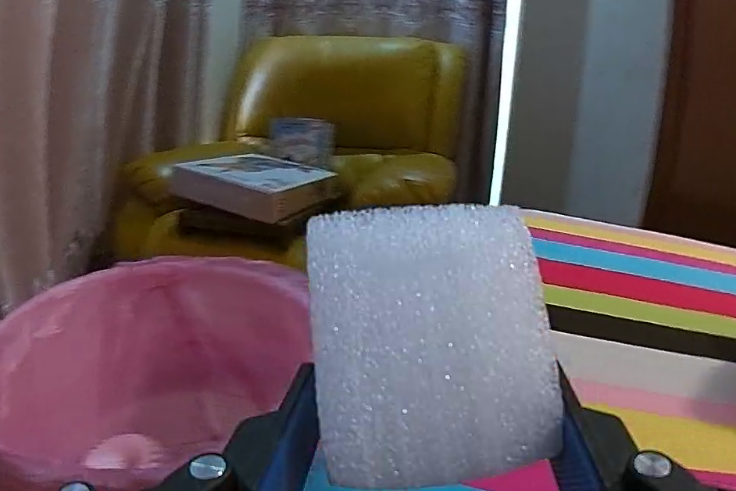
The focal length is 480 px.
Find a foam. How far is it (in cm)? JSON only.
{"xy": [430, 327], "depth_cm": 9.7}
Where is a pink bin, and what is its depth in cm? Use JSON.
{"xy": [130, 370], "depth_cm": 33.8}
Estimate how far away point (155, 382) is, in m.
0.351
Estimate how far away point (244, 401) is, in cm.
35.0
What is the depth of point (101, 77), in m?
1.041
